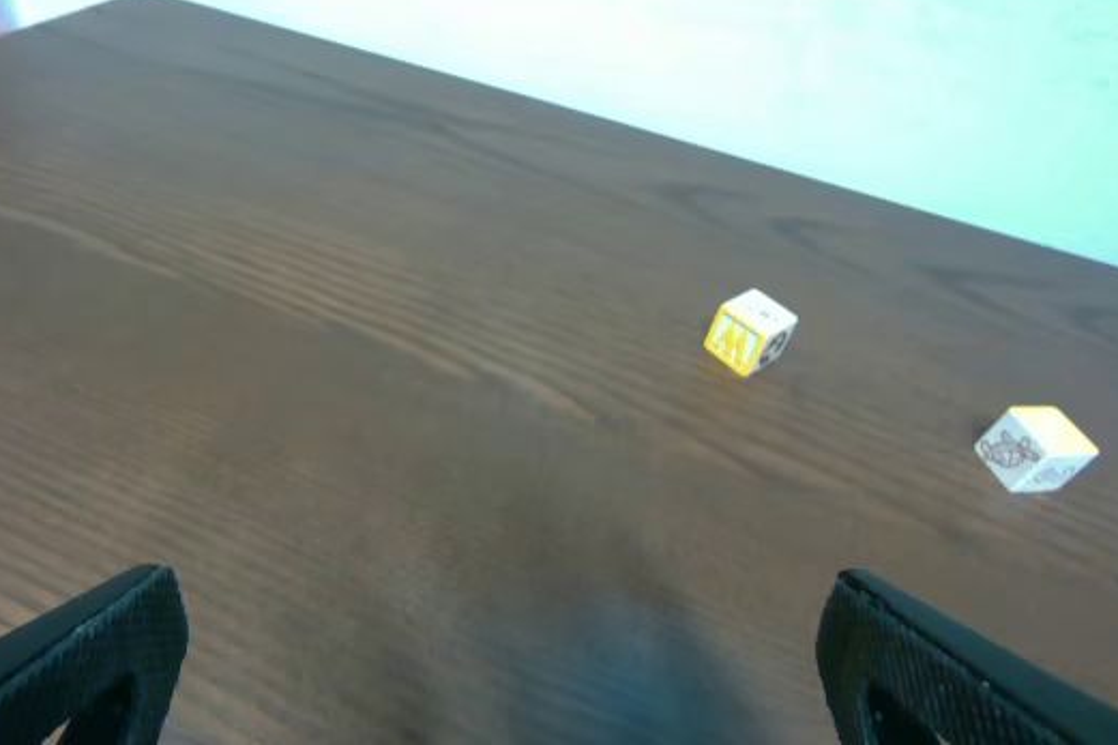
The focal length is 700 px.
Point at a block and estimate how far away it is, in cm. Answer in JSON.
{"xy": [1037, 451], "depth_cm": 32.0}
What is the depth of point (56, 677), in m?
0.070
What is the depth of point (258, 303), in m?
0.347
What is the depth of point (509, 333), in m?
0.361
